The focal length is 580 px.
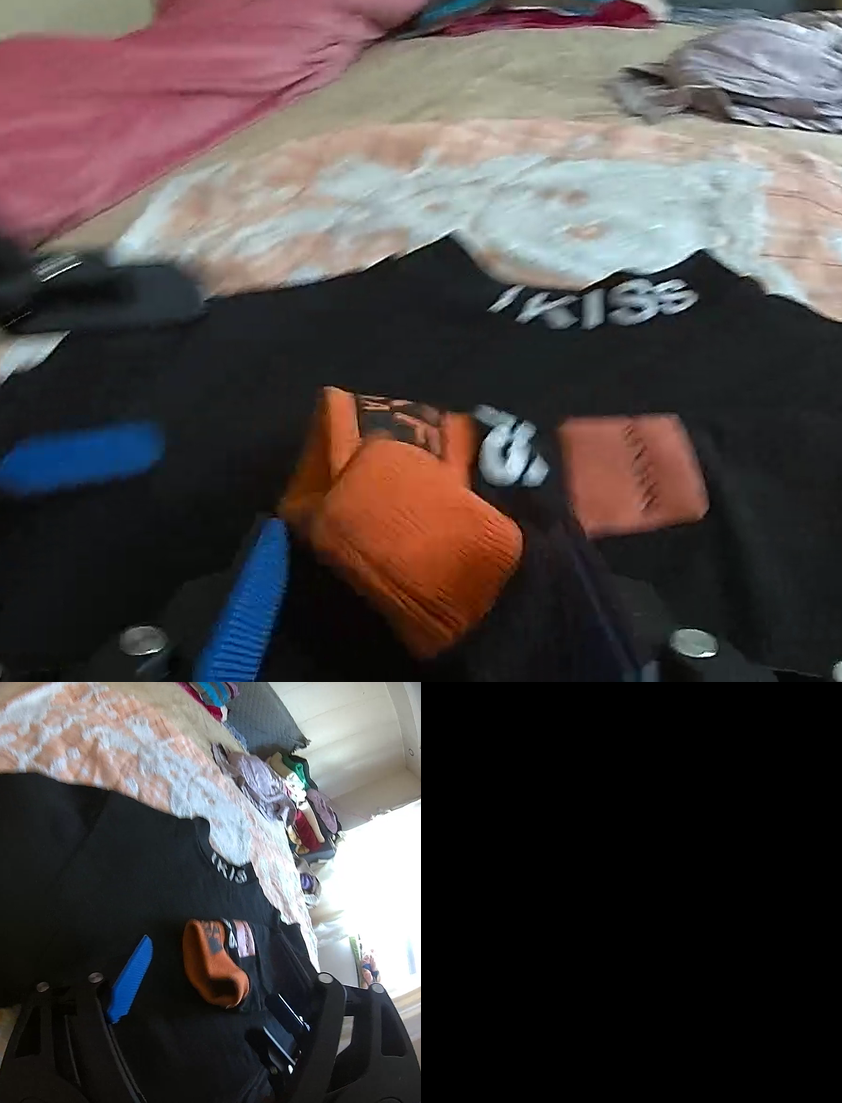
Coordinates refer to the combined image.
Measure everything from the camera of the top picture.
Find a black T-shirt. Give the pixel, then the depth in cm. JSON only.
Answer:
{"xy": [610, 370], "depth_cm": 21.4}

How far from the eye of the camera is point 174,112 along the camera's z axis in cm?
71.8

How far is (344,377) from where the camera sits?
231 mm

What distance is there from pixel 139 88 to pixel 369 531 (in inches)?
30.00

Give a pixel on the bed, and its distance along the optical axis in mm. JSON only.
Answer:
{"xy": [610, 181], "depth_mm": 389}

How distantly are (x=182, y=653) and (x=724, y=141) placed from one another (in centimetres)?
55.1

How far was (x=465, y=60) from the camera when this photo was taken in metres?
1.004

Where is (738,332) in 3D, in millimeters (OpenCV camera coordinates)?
(132, -6, 216)

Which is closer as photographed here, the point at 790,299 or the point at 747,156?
the point at 790,299

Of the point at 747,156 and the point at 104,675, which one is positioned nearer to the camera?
the point at 104,675

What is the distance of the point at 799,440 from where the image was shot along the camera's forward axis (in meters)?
0.168

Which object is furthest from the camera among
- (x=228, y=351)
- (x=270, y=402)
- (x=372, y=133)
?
(x=372, y=133)

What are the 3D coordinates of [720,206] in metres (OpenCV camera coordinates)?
(0.196, -0.092, 0.339)

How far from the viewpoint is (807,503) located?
148 mm

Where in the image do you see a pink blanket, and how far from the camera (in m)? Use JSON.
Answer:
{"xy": [120, 97], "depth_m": 0.647}

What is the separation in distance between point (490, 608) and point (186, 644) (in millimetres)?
75

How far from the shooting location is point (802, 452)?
16.4 centimetres

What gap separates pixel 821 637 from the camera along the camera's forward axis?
11.4 cm

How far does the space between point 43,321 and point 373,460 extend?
0.291ft

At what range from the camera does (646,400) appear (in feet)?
0.647
